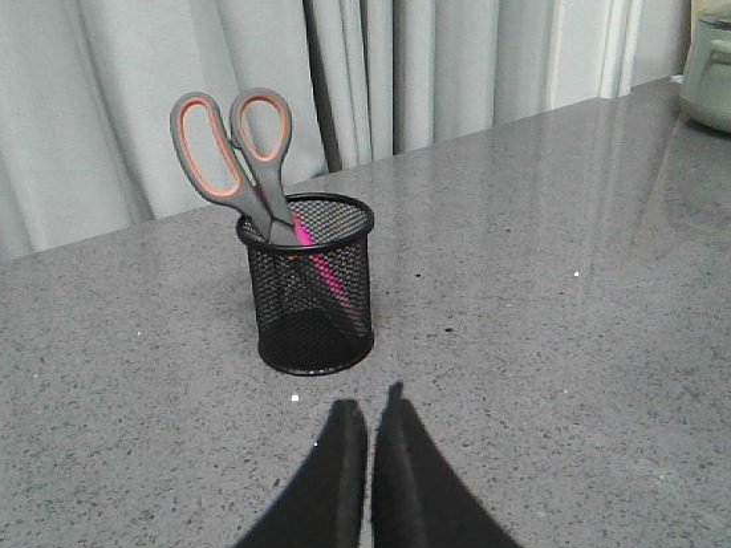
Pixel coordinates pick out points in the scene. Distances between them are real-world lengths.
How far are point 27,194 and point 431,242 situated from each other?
362mm

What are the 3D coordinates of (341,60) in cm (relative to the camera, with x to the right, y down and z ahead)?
(-2.7, -24.4, 74.4)

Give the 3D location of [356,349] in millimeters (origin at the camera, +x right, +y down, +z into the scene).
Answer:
(-6, 50, 435)

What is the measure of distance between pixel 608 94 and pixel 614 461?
84.1 cm

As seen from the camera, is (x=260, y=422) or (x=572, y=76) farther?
(x=572, y=76)

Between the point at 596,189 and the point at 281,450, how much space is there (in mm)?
476

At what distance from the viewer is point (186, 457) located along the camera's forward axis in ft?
1.214

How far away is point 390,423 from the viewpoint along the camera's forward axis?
103 mm

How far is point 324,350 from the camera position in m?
0.425

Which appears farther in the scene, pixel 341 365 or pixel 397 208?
pixel 397 208

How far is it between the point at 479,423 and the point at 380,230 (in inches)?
11.07

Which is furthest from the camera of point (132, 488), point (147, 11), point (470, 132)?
point (470, 132)

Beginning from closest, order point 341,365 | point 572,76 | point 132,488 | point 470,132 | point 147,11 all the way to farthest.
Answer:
1. point 132,488
2. point 341,365
3. point 147,11
4. point 470,132
5. point 572,76

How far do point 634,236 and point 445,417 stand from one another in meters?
0.304

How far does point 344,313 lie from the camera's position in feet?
1.374

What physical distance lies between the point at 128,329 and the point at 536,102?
0.726 meters

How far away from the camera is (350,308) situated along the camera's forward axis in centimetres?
42.0

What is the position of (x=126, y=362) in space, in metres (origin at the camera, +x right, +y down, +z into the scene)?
(-0.163, 0.061, 0.453)

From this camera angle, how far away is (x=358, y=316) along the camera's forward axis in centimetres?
42.9

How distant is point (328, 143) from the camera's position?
2.643 feet

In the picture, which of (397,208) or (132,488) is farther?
(397,208)

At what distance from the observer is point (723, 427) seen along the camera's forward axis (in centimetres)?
37.2

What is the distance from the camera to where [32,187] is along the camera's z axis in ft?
1.909
